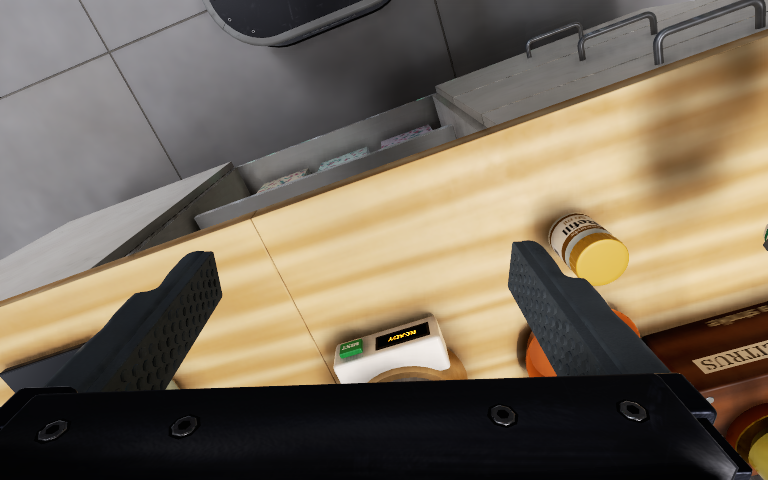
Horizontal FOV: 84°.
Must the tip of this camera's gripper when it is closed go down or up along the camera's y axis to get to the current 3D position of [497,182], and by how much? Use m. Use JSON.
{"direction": "up", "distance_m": 0.073}

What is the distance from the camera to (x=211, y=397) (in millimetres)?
73

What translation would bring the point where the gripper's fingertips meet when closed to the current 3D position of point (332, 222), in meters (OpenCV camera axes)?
(-0.049, -0.030, 0.309)

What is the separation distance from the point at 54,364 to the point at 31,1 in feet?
3.752

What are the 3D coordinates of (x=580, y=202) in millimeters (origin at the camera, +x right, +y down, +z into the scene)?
(215, -41, 467)

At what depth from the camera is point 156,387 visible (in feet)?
0.377

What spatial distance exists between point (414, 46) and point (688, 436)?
50.30 inches

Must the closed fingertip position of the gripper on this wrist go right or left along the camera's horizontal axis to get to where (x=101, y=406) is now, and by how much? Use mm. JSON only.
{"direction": "left", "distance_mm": 40}

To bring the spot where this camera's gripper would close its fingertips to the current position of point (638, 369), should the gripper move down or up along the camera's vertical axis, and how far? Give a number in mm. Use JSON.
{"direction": "down", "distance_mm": 17}

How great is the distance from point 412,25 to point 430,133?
524mm

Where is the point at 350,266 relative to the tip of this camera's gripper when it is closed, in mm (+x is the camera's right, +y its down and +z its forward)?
(-31, 20, 331)

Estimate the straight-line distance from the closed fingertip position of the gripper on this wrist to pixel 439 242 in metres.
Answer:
0.328

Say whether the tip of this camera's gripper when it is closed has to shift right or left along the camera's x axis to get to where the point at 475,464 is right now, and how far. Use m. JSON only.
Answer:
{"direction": "right", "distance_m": 0.020}

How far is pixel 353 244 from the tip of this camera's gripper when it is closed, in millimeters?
321

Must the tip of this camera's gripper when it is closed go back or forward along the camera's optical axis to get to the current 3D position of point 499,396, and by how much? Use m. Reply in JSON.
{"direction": "back", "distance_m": 0.092}

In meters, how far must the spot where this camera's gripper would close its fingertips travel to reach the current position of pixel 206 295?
0.057

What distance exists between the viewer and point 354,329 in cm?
53.0

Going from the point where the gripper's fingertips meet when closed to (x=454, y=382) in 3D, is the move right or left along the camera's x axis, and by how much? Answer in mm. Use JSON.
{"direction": "right", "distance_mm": 20}

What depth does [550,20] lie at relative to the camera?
1182mm

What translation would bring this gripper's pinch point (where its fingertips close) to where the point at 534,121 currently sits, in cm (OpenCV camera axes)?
(16.0, -13.1, 26.8)
